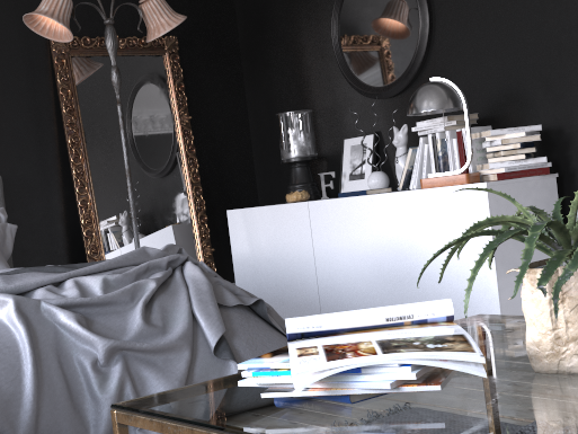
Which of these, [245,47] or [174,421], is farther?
[245,47]

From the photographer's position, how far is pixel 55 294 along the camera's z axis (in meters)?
4.07

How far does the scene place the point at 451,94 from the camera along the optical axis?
208 inches

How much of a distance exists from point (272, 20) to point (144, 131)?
126cm

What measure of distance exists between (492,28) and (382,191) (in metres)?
1.12

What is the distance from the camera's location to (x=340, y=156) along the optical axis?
693 cm

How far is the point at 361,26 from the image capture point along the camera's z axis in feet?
21.6

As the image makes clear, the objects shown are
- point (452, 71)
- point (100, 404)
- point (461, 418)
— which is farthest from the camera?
point (452, 71)

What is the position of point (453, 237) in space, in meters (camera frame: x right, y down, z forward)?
(0.87, 0.11, 5.26)

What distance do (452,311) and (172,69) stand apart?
224 inches

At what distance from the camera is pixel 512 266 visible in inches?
202

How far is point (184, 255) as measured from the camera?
443 cm

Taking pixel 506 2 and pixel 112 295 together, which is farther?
pixel 506 2

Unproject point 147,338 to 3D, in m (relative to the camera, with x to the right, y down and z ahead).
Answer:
(-0.57, 0.49, 3.97)

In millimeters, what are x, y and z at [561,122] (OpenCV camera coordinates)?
(1478, -512, 5431)

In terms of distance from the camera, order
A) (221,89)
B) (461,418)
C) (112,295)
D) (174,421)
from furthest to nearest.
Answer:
1. (221,89)
2. (112,295)
3. (174,421)
4. (461,418)

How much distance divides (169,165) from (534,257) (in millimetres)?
2969

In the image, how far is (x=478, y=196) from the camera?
16.7 feet

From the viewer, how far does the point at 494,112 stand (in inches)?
228

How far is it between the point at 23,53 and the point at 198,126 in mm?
1416

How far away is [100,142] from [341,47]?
1773mm

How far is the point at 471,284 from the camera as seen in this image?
1.63 meters

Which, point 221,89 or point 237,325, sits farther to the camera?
point 221,89
